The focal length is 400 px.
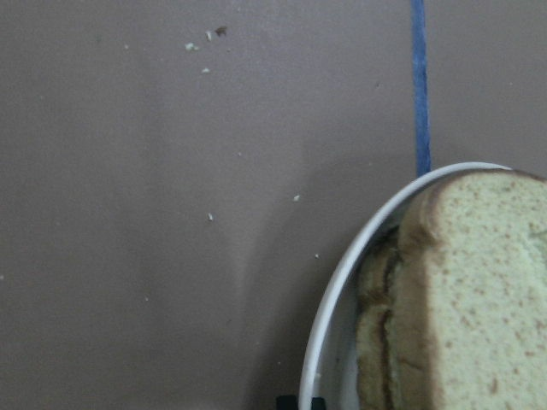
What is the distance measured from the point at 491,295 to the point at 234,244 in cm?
9.8

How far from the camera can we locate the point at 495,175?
0.491 feet

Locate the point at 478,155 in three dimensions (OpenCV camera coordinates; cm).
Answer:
(11.8, -3.0, 22.9)

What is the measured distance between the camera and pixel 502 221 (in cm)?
14.7

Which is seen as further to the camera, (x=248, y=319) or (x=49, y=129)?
(x=248, y=319)

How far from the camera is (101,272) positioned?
14.7cm

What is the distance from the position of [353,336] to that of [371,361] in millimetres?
17

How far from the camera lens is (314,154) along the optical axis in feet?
0.610

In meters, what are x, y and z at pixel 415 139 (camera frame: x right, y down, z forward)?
(0.076, -0.036, 0.213)

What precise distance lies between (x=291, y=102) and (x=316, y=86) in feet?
0.054

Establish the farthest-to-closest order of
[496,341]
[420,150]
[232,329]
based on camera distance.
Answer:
[420,150], [232,329], [496,341]

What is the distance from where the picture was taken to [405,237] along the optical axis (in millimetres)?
148

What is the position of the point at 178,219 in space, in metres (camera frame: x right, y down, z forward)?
(-0.038, 0.005, 0.159)

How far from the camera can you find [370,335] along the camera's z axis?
0.527 ft

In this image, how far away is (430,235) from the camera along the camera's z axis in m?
0.139

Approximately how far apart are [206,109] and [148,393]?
11.4 cm

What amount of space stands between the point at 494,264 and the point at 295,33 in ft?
0.433

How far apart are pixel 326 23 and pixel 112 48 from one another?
0.102 m

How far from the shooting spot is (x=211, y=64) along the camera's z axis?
17.0cm

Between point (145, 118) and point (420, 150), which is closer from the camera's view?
point (145, 118)

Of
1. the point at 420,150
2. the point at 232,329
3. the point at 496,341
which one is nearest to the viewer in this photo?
the point at 496,341

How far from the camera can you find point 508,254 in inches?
5.73

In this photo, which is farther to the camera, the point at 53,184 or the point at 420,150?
the point at 420,150
